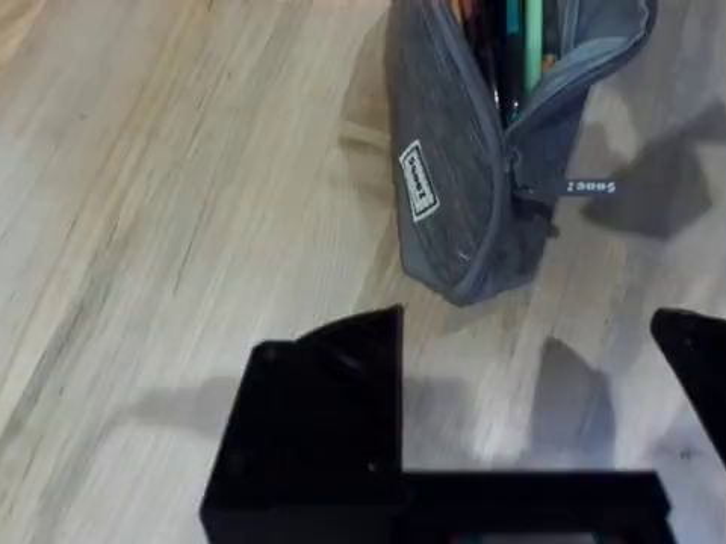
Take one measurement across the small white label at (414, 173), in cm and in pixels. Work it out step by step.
Physical span ≈ 3.7 cm
Endpoints: (406, 148), (427, 216)
Span in the image = √((427 - 406)² + (216 - 148)²) = 71 px
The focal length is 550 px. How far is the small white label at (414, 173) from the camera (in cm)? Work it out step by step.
Depth = focal length × physical span / span in the image = 550 × 3.7 / 71 = 28.7 cm
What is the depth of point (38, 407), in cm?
27.0
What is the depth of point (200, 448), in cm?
27.5
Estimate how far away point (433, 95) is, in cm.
26.0
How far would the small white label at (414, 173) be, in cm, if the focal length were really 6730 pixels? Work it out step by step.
Depth = focal length × physical span / span in the image = 6730 × 3.7 / 71 = 350.7 cm
